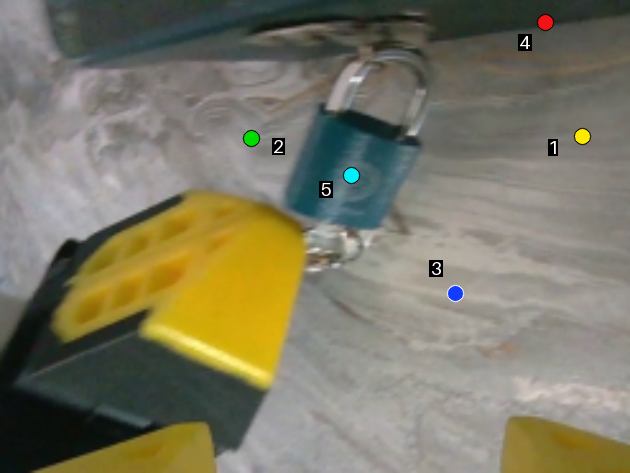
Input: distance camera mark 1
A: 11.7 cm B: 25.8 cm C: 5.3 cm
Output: A
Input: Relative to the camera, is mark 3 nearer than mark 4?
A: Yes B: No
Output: B
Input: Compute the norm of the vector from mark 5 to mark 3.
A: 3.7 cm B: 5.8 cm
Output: B
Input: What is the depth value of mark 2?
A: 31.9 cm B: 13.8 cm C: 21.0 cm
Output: C
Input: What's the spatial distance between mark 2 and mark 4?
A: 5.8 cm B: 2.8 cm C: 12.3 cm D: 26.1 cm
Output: C
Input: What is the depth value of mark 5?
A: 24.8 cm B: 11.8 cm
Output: B
